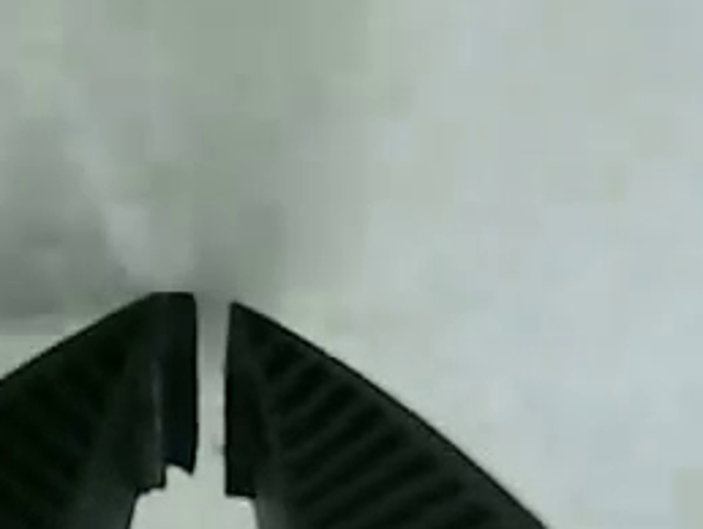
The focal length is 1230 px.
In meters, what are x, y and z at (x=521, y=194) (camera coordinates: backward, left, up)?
(-0.128, -0.018, 0.007)

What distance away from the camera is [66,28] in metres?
0.116

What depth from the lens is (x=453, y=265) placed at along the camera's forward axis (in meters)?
0.132

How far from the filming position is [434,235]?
130mm

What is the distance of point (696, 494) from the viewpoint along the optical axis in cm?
14.8

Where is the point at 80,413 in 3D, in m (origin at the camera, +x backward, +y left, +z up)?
(-0.110, 0.024, -0.013)

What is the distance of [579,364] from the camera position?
13.9cm

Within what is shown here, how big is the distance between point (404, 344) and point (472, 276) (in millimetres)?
11

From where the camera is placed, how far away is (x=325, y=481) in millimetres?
104

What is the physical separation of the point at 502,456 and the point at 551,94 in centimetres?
4.5

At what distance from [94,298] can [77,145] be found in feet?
0.060

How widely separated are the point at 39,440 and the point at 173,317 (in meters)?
0.025

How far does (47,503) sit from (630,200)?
6.6 cm

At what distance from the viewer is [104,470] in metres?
0.109

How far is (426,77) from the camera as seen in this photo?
4.75 inches

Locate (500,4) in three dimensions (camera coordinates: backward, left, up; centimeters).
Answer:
(-11.7, -1.4, 2.5)

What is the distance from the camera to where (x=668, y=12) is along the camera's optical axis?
0.388ft
